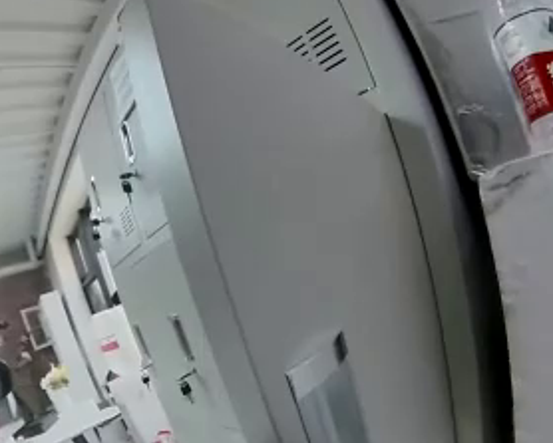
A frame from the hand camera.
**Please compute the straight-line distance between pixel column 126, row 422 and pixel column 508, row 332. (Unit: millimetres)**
2444 millimetres.

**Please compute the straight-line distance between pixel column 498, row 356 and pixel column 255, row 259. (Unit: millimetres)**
342 millimetres.

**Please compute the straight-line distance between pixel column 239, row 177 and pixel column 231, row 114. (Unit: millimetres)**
28 millimetres.

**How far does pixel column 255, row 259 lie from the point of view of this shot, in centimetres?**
10.7 centimetres.

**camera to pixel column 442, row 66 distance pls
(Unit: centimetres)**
32.2 centimetres.

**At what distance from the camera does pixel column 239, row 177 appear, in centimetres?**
11.5 centimetres.

